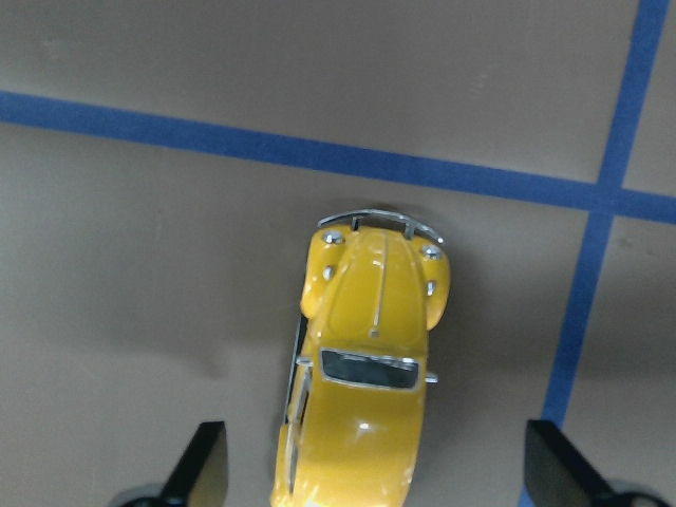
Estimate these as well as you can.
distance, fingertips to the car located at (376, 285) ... 5 centimeters
